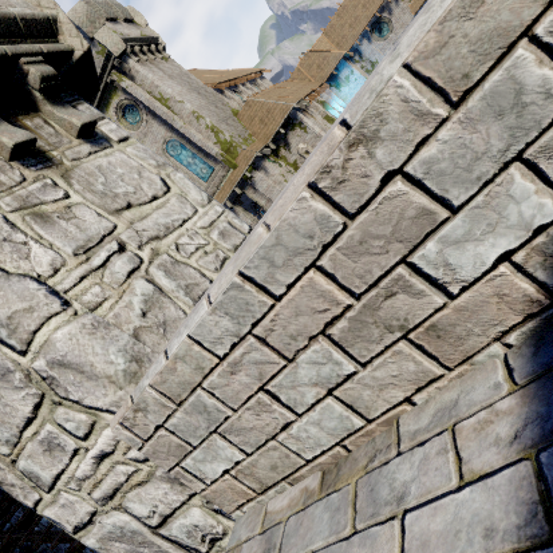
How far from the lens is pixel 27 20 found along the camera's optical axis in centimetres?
459

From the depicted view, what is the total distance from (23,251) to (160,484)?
203 centimetres

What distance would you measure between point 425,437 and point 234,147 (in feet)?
94.3

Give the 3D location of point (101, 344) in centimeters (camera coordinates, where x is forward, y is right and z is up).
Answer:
(272, -117, -46)

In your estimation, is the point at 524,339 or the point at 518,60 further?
the point at 524,339

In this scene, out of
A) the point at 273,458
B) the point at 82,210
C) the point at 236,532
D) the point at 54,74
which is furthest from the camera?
the point at 54,74

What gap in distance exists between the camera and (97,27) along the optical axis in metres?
26.5

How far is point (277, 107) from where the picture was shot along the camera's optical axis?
29880mm

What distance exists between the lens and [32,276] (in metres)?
2.76

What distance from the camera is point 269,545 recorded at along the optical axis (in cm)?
215

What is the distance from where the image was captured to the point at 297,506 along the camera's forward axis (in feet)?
7.31

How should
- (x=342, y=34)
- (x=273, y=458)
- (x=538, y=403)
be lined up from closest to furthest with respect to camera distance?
(x=538, y=403), (x=273, y=458), (x=342, y=34)

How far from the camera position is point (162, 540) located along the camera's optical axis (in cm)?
341

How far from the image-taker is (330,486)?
2.11m

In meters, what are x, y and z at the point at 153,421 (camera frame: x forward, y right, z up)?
(2.41, -0.73, -0.85)

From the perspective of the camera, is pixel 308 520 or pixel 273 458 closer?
pixel 308 520

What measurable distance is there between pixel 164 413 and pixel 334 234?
145cm

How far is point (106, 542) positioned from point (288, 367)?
3097 mm

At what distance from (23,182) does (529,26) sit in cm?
371

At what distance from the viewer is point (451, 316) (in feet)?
5.58

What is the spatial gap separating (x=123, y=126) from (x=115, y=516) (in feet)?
100

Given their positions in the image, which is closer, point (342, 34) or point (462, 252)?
point (462, 252)

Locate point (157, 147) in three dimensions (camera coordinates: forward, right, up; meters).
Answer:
(29.72, -8.43, 8.92)
